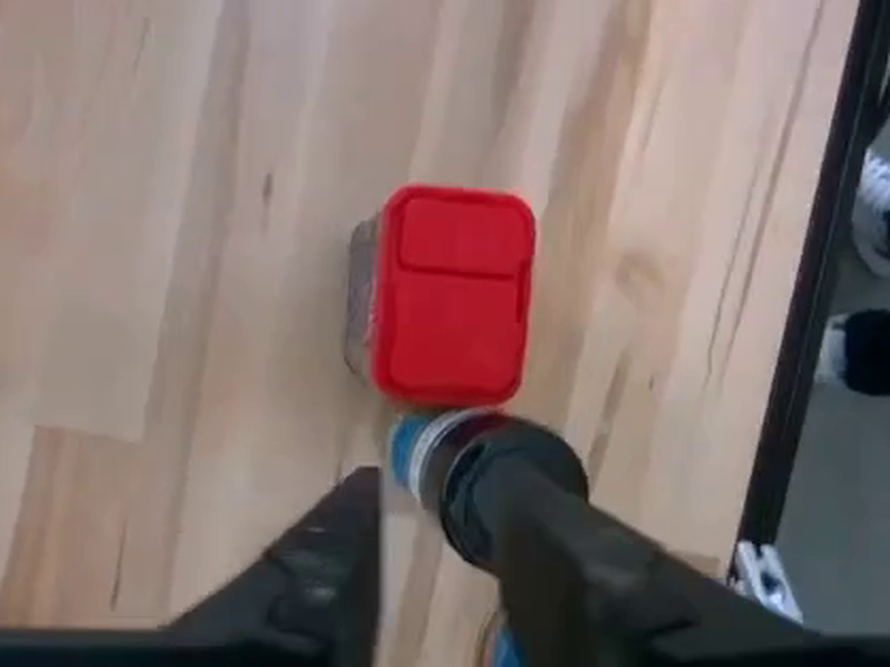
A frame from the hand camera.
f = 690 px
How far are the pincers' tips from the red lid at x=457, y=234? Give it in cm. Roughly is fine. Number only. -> 12
